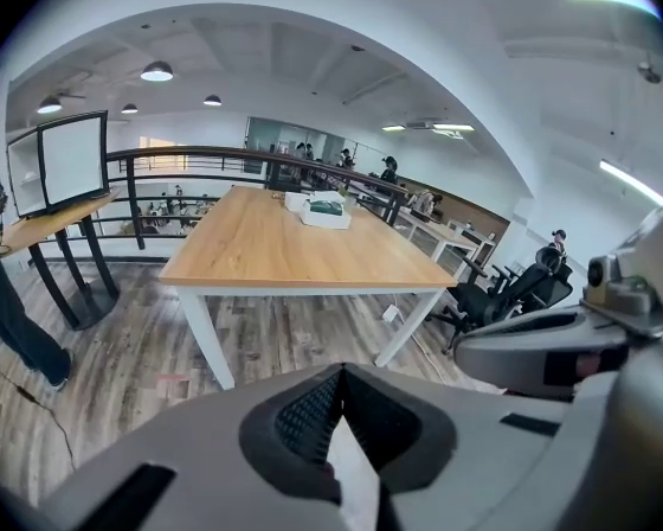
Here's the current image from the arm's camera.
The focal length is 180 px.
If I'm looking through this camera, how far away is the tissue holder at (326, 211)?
Approximately 76.2 cm.
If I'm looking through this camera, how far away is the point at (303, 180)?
Approximately 564.3 cm.
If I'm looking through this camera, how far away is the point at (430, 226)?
Approximately 179.5 cm.
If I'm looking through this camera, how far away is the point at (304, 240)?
Approximately 62.0 cm.
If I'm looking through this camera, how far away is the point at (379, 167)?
Approximately 578.1 cm.
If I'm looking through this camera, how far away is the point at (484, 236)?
Approximately 381.3 cm.
